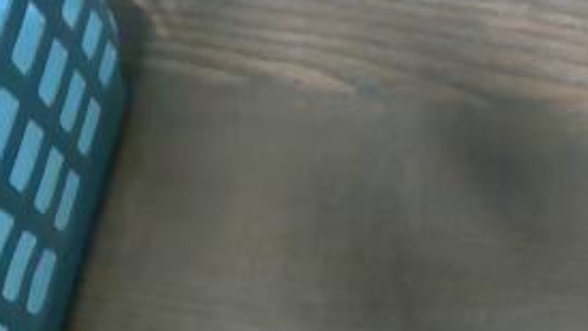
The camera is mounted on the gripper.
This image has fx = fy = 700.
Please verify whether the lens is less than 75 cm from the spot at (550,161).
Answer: yes
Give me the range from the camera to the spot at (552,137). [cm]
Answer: 34.8 cm
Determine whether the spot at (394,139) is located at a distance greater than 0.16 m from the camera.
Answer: yes
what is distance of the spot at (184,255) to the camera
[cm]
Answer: 35.2 cm
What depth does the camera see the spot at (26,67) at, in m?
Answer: 0.275 m
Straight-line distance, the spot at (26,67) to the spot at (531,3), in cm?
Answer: 26.2 cm
